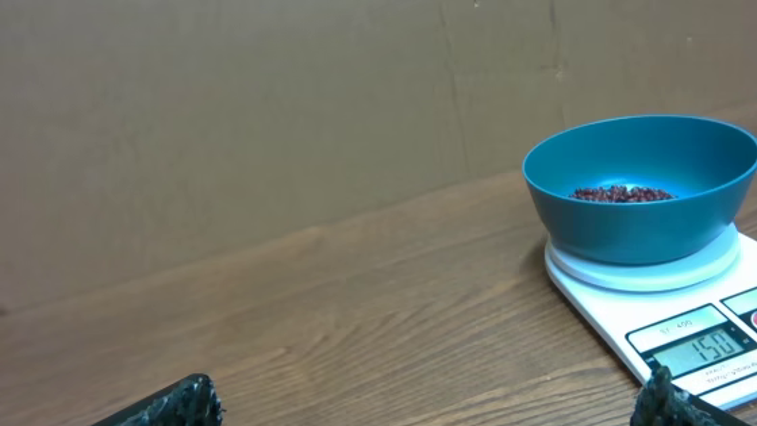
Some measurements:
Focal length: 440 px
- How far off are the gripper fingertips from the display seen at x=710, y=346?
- 24.7cm
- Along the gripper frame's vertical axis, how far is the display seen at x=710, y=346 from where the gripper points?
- 10.4cm down
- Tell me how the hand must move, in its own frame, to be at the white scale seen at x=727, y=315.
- 19.3cm to the right; 9.5cm down; 16.6cm forward
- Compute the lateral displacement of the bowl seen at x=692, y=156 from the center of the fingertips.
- 22.0cm to the right
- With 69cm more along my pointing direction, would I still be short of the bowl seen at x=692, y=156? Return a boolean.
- false
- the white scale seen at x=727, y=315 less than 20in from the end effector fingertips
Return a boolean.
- true
